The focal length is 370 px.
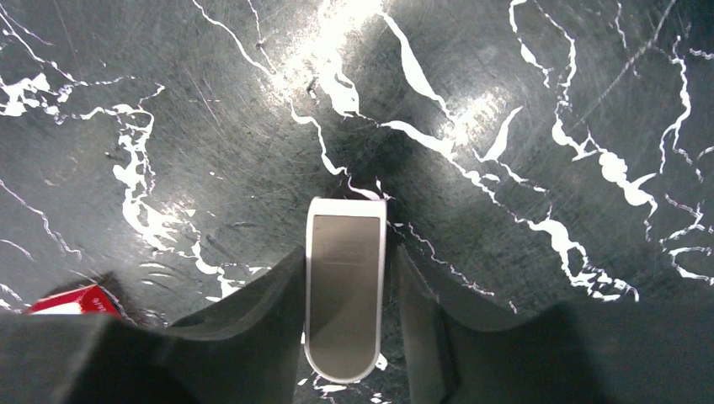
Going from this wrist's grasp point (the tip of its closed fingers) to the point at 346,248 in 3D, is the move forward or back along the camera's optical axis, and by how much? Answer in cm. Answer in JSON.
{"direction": "back", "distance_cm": 2.4}

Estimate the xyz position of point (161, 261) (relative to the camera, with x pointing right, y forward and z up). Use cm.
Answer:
(-9.4, 17.3, -2.6)

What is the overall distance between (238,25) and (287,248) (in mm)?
92

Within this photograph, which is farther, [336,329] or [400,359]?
[400,359]

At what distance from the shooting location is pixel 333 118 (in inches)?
5.58

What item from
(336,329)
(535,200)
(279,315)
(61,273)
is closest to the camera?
(279,315)

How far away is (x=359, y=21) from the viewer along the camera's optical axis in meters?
0.128

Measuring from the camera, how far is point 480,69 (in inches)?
5.18

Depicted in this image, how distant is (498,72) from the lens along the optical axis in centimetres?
13.2

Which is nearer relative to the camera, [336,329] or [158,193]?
[336,329]

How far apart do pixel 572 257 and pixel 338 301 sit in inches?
4.18

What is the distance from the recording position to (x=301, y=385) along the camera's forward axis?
199 millimetres

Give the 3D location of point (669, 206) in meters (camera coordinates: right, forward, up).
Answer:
(0.127, 0.147, 0.000)

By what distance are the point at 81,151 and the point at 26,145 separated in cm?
2.4

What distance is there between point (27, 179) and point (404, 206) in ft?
0.547

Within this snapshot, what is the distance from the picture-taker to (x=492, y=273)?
0.539 ft

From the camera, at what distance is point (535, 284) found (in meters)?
0.165

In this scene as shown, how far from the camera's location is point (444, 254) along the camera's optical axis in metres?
0.162

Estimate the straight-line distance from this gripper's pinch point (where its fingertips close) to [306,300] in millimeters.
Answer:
30

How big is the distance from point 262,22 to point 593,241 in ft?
0.523

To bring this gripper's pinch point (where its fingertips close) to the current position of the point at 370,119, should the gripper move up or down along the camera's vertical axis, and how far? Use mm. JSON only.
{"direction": "up", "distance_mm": 51}

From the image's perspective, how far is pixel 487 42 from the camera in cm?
12.8

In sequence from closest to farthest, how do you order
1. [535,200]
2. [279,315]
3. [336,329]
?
[279,315], [336,329], [535,200]

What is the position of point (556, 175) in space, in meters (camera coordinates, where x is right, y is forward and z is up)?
(0.079, 0.145, 0.012)

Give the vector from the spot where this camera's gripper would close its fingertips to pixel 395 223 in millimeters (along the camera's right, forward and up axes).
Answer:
(24, 8, 10)

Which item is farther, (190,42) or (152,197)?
(152,197)

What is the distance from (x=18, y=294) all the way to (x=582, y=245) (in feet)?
0.900
